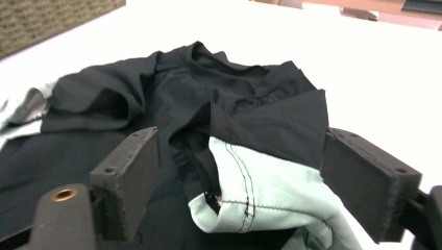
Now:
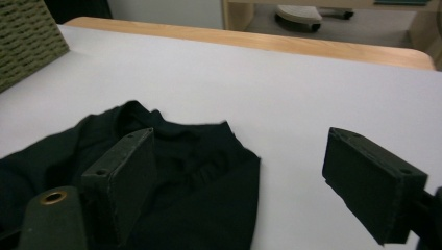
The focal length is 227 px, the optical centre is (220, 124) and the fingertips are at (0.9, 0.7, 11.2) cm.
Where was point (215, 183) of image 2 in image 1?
[287, 100]
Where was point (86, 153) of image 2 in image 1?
[162, 75]
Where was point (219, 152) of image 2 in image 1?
[288, 81]
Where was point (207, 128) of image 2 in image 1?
[274, 66]
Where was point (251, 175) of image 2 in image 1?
[318, 98]
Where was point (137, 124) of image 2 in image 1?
[205, 59]
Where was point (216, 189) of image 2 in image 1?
[290, 104]
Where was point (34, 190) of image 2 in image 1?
[133, 88]
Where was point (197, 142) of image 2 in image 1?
[266, 74]
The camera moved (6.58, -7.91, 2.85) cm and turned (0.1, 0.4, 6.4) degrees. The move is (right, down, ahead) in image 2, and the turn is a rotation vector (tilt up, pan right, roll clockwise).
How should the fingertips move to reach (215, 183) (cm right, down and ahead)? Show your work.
Same point in image 1: (287, 100)
Lens distortion: small
Without the rotation = (287, 100) rotated by (-0.1, -0.4, -6.4) degrees = (282, 93)
Parallax in y = 93 - 183 = -90 px
Pixels from centre = 93 - 124 = -31 px
Depth = (focal length × move down - pixels from centre × move ahead) / parallax = (227 × (-7.91) - (-31) × 2.85) / (-90) = (-1795.57 - (-88.35)) / (-90) = -1707.22 / (-90) = 19.0 cm
Right of the camera = (x - centre x) × depth / focal length = (215 - 220) × 19.0 / 227 = -0.4 cm
Down from the camera = (y - centre y) × depth / focal length = (183 - 124) × 19.0 / 227 = 4.9 cm
Offset = (right, down, depth) - fingertips = (-0.4, 4.9, 19.0) - (0.9, 0.7, 11.2) = (-1.3, 4.2, 7.8) cm
If I closed now, would that point be between the fingertips? no
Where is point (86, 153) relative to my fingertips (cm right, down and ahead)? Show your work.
Same point in image 1: (162, 75)
Lens distortion: small
Without the rotation = (162, 75) rotated by (-0.1, -0.4, -6.4) degrees = (155, 82)
Parallax in y = 82 - 153 = -71 px
Pixels from centre = 82 - 124 = -42 px
Depth = (focal length × move down - pixels from centre × move ahead) / parallax = (227 × (-7.91) - (-42) × 2.85) / (-71) = (-1795.57 - (-119.7)) / (-71) = -1675.87 / (-71) = 23.6 cm
Right of the camera = (x - centre x) × depth / focal length = (86 - 220) × 23.6 / 227 = -13.9 cm
Down from the camera = (y - centre y) × depth / focal length = (153 - 124) × 23.6 / 227 = 3.0 cm
Offset = (right, down, depth) - fingertips = (-13.9, 3.0, 23.6) - (0.9, 0.7, 11.2) = (-14.8, 2.3, 12.4) cm
If I closed now, would that point be between the fingertips? no
